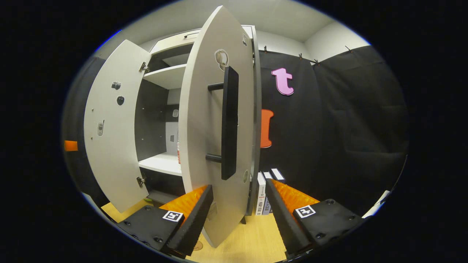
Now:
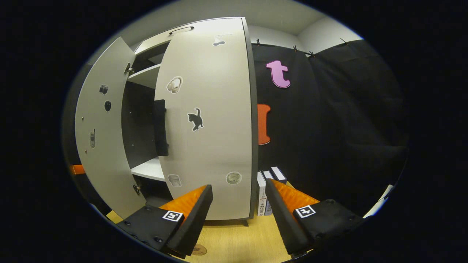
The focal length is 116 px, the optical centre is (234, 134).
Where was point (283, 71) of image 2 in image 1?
[288, 79]
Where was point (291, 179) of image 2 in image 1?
[290, 181]
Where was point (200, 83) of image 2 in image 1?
hidden
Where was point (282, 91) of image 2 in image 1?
[285, 98]
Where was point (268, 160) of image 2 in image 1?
[269, 163]
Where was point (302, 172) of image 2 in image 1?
[301, 176]
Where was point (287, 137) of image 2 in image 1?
[288, 141]
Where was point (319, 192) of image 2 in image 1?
[317, 195]
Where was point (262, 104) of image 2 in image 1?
[266, 110]
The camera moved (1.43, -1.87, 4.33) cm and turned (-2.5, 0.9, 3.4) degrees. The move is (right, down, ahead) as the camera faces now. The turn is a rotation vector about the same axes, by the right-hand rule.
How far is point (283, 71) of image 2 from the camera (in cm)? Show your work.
In image 1: (288, 79)
Lens distortion: too large to triangulate
Depth: about 68.5 cm
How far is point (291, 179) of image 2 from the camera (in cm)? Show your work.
In image 1: (290, 181)
Lens distortion: too large to triangulate
Depth: about 77.0 cm
